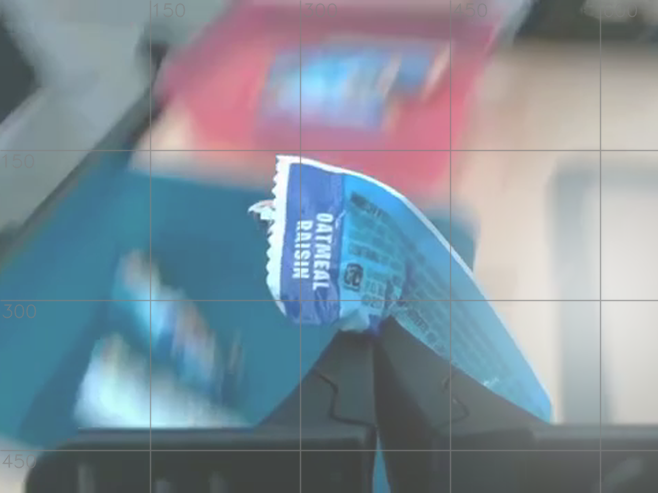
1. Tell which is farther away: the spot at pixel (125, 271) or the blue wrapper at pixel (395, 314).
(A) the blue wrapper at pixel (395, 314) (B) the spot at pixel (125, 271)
B
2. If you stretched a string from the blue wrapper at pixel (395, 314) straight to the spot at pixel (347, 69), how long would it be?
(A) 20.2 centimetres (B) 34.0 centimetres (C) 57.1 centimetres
B
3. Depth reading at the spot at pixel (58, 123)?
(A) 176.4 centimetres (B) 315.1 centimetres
A
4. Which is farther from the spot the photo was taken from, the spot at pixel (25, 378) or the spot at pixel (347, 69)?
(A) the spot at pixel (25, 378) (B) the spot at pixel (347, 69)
B
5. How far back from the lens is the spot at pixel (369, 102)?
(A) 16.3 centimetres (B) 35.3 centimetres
B
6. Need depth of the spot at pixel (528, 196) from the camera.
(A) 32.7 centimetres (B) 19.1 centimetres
A
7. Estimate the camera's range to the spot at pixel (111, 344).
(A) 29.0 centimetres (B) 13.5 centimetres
A
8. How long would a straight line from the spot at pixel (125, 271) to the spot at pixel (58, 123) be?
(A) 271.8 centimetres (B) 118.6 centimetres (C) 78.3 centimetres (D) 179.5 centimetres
D
